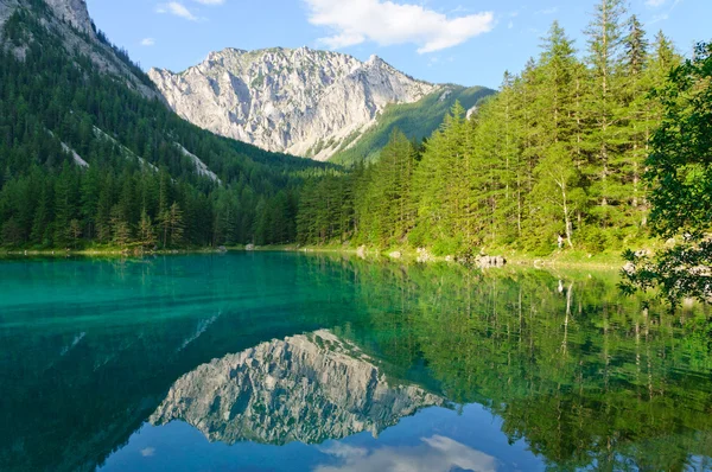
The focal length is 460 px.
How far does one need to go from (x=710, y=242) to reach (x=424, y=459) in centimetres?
773

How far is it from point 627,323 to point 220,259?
62950 mm

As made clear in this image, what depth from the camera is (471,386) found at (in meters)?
11.9

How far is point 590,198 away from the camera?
42375mm

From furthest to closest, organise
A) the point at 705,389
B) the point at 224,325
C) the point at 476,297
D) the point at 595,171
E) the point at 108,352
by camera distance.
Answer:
1. the point at 595,171
2. the point at 476,297
3. the point at 224,325
4. the point at 108,352
5. the point at 705,389

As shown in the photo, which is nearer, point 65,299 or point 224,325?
point 224,325

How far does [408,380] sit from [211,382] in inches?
210

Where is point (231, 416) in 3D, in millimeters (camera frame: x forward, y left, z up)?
(10445, 2793, -4077)

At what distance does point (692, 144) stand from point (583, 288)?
19401 mm

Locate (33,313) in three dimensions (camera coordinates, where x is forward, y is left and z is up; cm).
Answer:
(2252, 1564, -377)

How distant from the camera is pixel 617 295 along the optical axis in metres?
24.4

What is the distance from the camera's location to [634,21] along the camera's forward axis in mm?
50031

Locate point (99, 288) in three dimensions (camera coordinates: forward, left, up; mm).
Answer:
(32344, 17921, -3683)

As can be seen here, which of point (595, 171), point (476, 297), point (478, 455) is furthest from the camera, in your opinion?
point (595, 171)

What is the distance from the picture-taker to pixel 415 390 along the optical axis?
38.5ft

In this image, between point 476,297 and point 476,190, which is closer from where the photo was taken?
point 476,297

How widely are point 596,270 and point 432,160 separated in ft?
113

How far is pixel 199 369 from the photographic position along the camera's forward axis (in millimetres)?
13648

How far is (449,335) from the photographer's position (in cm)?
1727

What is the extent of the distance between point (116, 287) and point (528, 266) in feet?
116

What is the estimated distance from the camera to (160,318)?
71.6ft

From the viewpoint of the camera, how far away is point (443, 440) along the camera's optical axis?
9.14 m
